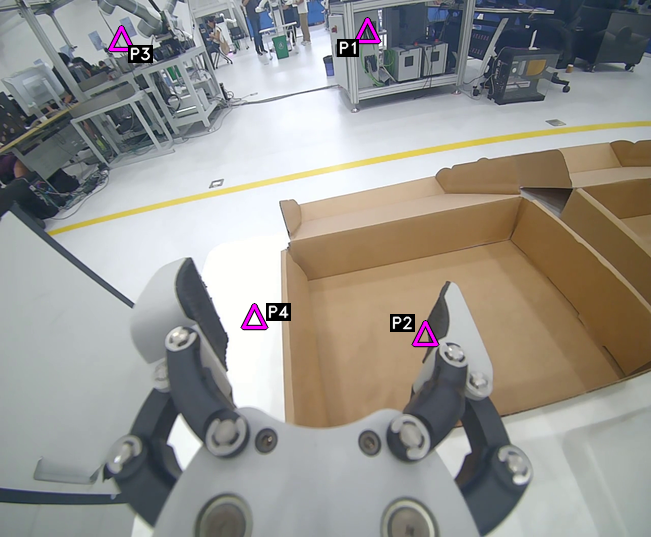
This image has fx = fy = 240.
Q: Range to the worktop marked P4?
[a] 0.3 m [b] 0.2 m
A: a
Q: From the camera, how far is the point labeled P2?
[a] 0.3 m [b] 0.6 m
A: a
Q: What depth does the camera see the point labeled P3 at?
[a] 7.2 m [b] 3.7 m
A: b
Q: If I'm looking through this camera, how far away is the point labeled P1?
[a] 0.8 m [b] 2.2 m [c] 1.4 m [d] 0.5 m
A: b
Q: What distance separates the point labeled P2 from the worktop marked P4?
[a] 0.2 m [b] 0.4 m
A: a
